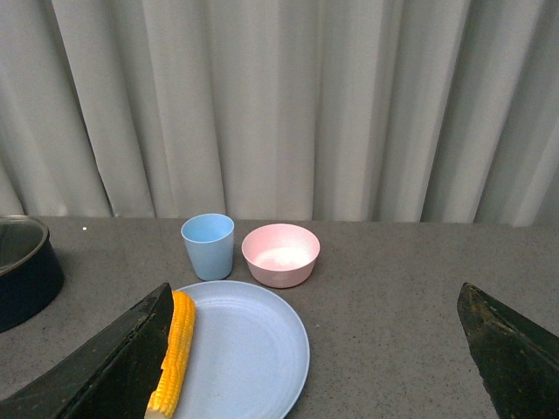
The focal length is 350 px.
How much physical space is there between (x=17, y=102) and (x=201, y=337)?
49.7 cm

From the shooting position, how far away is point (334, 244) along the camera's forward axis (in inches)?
24.31

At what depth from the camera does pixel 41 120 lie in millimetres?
588

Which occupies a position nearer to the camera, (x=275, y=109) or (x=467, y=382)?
(x=467, y=382)

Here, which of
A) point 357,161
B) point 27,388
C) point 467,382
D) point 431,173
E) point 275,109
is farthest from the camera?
point 431,173

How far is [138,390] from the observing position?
8.1cm

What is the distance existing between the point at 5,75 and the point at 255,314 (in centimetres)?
54.4

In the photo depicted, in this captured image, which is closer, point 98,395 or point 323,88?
point 98,395

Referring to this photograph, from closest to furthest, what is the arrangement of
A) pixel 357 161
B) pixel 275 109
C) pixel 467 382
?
pixel 467 382 < pixel 275 109 < pixel 357 161

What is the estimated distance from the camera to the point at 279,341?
1.404 feet

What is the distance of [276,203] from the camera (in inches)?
26.49

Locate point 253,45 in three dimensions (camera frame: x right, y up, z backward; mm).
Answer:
(-40, 255, -525)

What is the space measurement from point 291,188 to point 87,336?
0.398 m

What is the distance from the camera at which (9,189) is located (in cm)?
69.5

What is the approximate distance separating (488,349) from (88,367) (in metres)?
0.092

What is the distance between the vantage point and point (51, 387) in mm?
62

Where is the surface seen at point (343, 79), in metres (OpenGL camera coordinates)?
(0.104, 0.218, -0.565)

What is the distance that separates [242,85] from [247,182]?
0.178 m

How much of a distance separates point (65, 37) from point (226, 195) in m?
0.357

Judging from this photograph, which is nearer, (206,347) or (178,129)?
(206,347)

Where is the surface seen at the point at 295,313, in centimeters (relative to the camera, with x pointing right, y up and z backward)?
(2.0, -12.6, -43.8)

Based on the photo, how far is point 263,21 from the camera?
503mm

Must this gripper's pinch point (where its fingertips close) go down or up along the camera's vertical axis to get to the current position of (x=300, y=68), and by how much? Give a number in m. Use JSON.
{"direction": "up", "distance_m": 0.252}

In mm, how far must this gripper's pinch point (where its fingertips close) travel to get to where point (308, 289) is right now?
430

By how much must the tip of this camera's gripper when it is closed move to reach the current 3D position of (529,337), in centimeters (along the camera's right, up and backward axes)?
(4.7, -0.5, 2.5)

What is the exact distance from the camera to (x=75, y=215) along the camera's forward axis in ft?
2.331

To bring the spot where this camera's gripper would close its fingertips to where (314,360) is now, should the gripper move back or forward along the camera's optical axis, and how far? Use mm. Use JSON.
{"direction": "forward", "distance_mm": 313}
